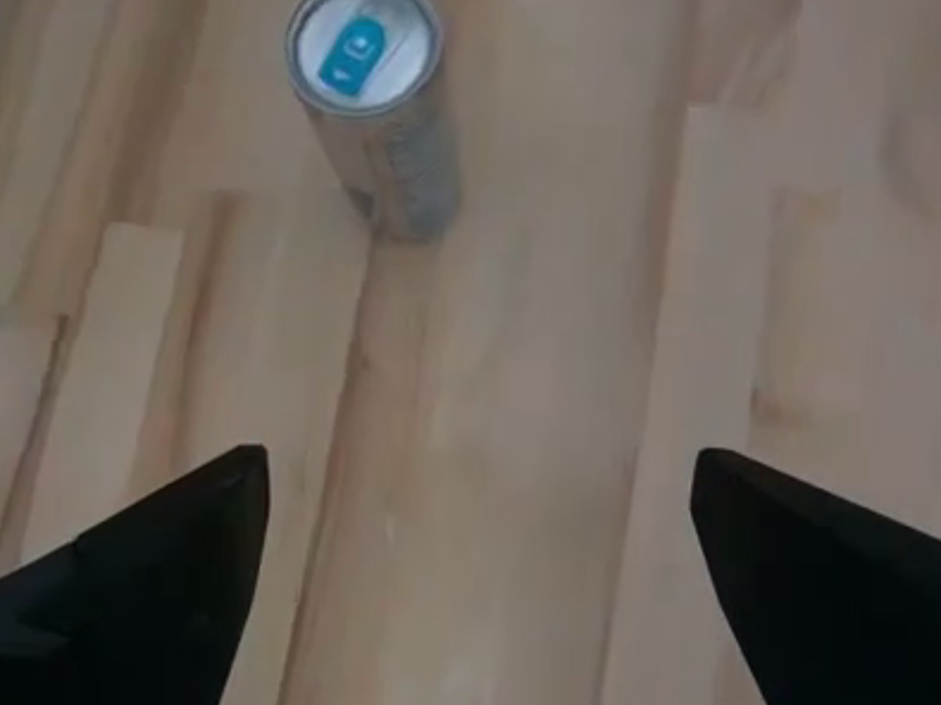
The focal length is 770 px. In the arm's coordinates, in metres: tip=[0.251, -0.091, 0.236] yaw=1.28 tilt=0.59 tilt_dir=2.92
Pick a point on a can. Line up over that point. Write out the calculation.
Can: at (368, 32)
Where the gripper would land: (469, 522)
Gap right in the image ≈ -0.031 m
Gap up in the image ≈ 0.149 m
Image right, in the arm's axes = (cos(yaw), sin(yaw)) = (cos(1.28), sin(1.28)) = (0.287, 0.958)
Image up, in the arm's axes = (-sin(yaw), cos(yaw)) = (-0.958, 0.287)
Move = gap right × image right + gap up × image up = -0.031 × (0.287, 0.958) + 0.149 × (-0.958, 0.287) = (-0.152, 0.013) m
New position = tip + move = (0.251, -0.091) + (-0.152, 0.013) = (0.099, -0.078) m
Distance to move = √((-0.152)² + 0.013²) = 0.153 m
Lined up already (within 0.02 m)? 0.153 ≥ 0.02, so no
